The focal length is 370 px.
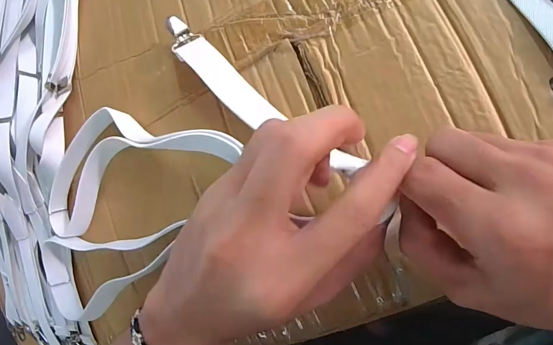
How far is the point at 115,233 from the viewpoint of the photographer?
1.050 feet

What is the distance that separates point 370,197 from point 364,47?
137 mm

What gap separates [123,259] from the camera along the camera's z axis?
1.026ft

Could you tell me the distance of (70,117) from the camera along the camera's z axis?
33.8 cm

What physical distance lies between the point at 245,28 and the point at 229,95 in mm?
59

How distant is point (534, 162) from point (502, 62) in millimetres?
116

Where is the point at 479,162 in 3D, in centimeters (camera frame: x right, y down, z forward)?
(8.0, -0.3, 12.9)

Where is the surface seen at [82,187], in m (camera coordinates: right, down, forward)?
(-0.176, 0.017, 0.298)

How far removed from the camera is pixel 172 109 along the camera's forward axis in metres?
0.291

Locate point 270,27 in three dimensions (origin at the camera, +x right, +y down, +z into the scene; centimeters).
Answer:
(-0.7, -10.7, 25.9)

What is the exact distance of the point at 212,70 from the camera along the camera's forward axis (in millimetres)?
260

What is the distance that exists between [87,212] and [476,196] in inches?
12.55

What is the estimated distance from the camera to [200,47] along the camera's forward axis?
271mm

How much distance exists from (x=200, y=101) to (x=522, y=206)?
238 mm

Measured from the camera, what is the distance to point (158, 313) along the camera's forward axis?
195 millimetres

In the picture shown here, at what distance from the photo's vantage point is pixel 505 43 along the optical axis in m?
0.196

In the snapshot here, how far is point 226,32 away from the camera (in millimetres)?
273
